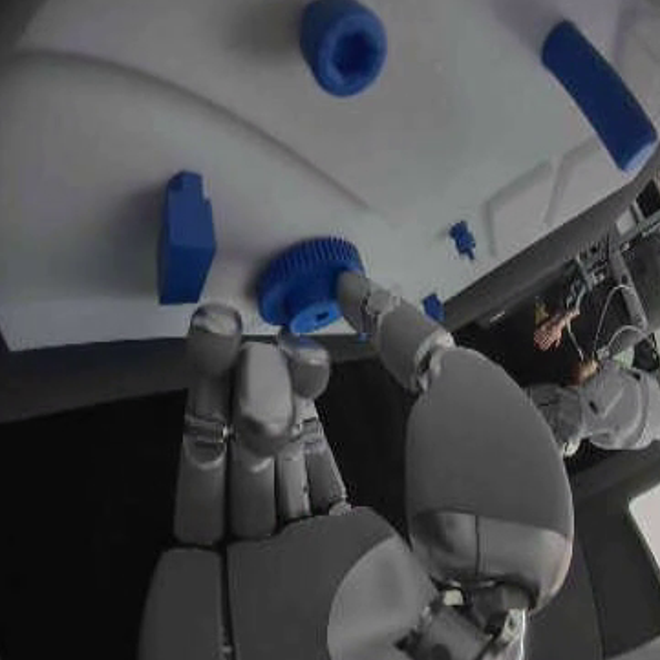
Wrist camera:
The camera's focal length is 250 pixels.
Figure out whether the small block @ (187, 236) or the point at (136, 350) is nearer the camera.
small block @ (187, 236)
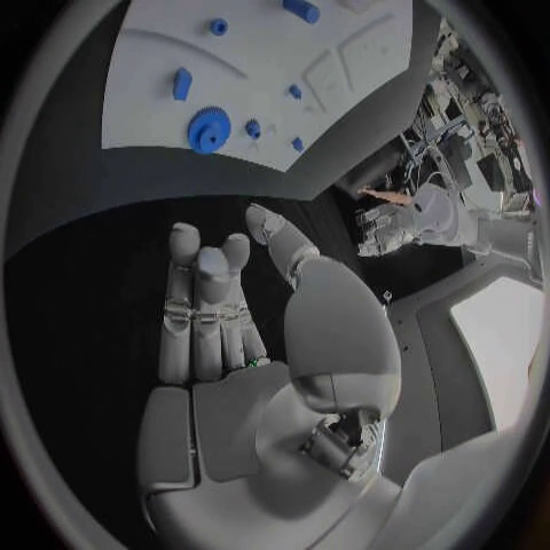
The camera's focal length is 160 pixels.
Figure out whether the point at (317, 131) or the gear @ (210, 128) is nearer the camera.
gear @ (210, 128)
